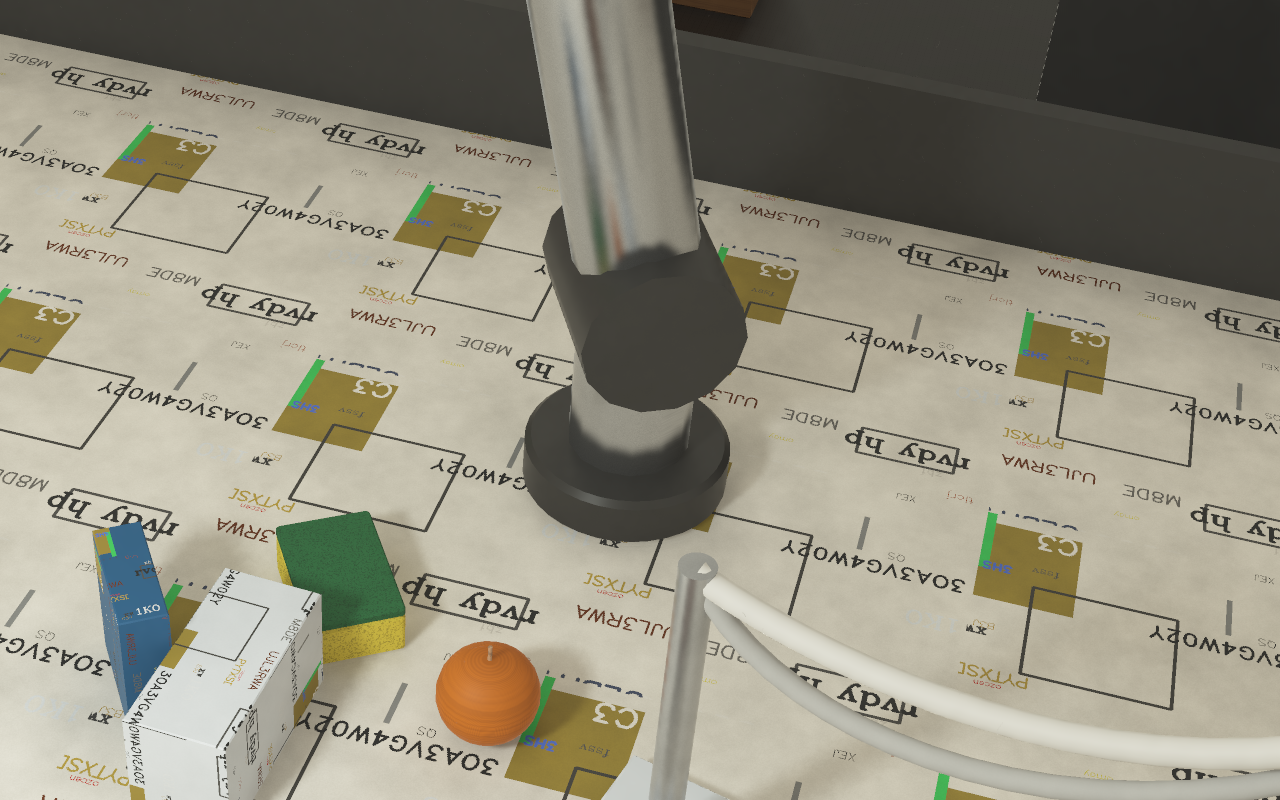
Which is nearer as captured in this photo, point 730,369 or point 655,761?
point 655,761

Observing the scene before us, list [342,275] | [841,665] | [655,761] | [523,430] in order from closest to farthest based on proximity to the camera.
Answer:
[841,665]
[655,761]
[523,430]
[342,275]

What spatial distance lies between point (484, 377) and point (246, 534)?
22.2cm

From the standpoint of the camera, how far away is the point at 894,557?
132.9 centimetres

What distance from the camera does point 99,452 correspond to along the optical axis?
1346mm

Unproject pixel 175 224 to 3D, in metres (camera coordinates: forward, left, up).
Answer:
(1.551, 0.349, 0.132)

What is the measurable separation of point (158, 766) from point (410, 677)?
0.17 meters

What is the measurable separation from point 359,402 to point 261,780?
1.111 feet

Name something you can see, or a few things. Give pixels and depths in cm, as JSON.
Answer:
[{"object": "box", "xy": [226, 693], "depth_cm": 110.0}]

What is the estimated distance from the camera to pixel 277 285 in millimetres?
1502

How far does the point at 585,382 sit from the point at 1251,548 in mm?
457

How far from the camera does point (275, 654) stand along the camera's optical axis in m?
1.12

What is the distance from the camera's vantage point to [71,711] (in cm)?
117.4

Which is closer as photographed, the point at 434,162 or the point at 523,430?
the point at 523,430

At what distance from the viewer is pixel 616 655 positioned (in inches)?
48.91

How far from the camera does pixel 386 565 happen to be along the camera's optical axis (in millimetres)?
1237

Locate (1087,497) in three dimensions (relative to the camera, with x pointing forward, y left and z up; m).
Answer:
(1.391, -0.301, -0.066)

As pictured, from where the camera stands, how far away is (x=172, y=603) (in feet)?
4.09
